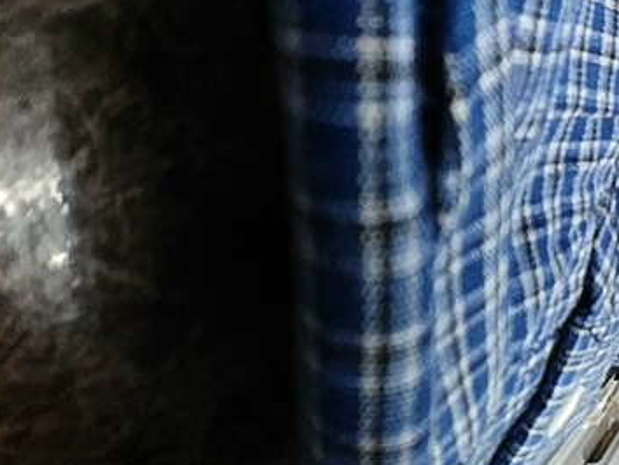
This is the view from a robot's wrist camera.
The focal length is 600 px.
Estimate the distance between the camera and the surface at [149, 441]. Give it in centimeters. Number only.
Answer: 6.2
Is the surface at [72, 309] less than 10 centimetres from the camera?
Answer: Yes.
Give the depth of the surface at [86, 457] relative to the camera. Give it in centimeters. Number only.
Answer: 5.6
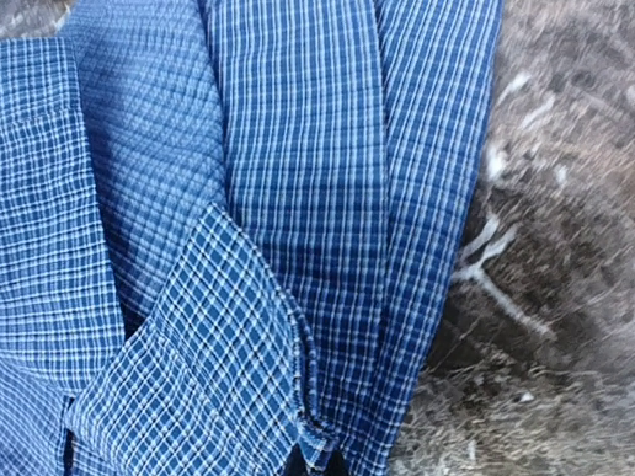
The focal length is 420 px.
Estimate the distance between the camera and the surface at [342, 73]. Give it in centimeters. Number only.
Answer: 17.9
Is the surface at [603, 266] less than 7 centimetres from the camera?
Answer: No.
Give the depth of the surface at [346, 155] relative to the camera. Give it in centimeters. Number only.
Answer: 17.2
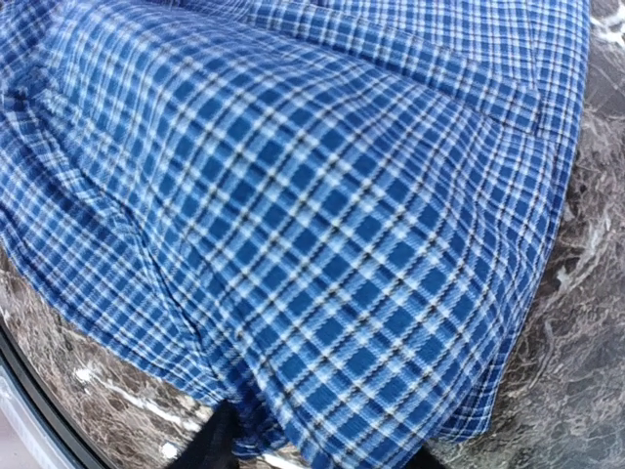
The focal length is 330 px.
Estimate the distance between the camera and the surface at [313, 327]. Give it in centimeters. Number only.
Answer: 6.9
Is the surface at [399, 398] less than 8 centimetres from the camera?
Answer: Yes.
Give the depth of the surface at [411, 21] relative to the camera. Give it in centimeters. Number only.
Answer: 10.4
